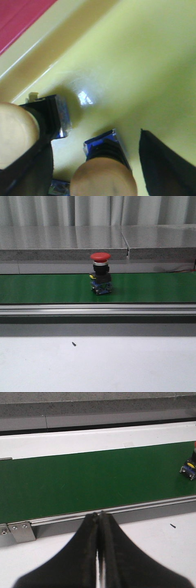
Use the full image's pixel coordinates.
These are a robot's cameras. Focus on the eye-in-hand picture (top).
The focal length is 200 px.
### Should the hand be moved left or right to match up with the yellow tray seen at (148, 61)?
It's right for the yellow tray seen at (148, 61).

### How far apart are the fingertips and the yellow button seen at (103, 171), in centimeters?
1.4 centimeters from the fingertips.

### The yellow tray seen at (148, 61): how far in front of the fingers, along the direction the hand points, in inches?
Looks like 3.0 inches.

